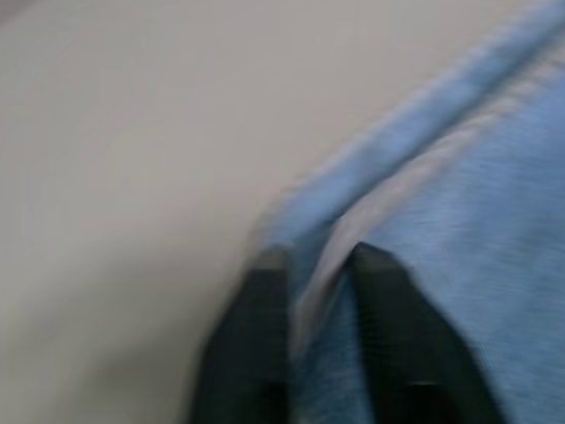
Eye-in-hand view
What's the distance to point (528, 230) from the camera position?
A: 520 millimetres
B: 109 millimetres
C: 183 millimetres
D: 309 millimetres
B
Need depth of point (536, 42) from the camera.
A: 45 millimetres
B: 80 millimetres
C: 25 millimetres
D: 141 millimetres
D
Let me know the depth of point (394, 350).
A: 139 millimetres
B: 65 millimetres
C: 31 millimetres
B
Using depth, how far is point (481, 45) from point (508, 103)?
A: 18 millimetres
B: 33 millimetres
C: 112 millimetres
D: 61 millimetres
B
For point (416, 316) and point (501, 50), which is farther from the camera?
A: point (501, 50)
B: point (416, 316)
A
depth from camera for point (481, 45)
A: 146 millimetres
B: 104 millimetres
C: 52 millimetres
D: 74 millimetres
A
